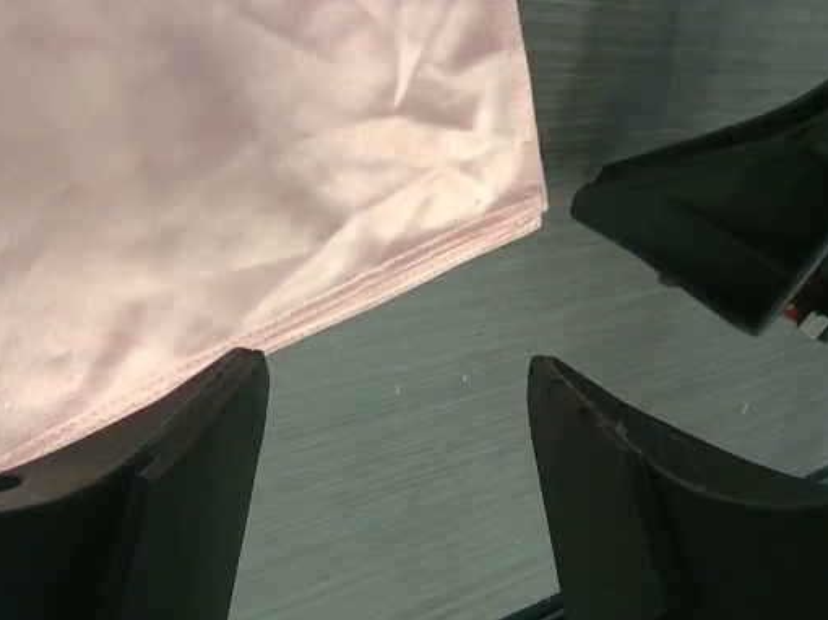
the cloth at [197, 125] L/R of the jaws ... Left
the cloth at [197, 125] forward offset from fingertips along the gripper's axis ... 7.8 centimetres
